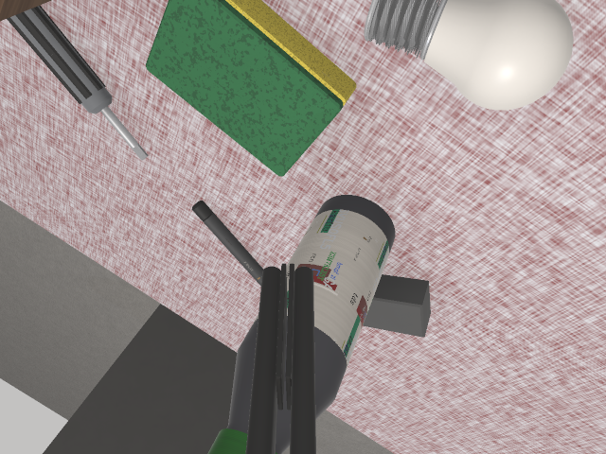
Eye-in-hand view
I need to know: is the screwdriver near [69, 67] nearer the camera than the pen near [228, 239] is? yes
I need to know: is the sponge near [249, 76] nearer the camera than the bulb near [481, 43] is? no
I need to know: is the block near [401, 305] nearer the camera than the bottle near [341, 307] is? no
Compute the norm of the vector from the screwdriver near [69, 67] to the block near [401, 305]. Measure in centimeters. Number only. 25.2
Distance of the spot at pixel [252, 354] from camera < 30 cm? yes
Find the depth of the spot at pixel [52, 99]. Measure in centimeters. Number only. 32.9
